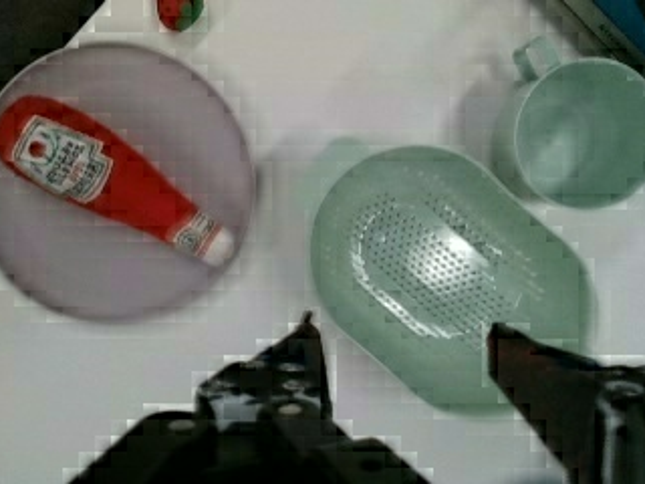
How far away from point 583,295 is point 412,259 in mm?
140

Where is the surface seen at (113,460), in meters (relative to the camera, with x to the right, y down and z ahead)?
(-0.032, 0.033, 0.093)

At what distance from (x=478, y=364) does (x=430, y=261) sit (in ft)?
0.322

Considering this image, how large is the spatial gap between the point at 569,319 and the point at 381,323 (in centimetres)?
15.3

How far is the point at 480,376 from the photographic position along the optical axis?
1.793 ft

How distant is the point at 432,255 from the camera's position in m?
0.556

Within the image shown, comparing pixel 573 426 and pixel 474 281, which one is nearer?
pixel 573 426

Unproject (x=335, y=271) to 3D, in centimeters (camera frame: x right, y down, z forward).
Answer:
(1.1, 2.5, 54.1)

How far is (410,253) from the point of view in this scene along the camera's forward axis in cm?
55.6

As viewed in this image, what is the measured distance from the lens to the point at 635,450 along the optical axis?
11.6 cm

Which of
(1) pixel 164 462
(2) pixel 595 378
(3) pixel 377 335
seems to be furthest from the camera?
(3) pixel 377 335

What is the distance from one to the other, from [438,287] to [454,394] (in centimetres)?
9.2

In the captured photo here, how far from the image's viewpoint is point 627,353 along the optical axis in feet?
1.950

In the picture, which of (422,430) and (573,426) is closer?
(573,426)

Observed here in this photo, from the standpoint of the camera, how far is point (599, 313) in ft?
1.948

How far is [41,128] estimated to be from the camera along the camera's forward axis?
0.486 m

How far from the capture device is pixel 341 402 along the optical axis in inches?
22.80
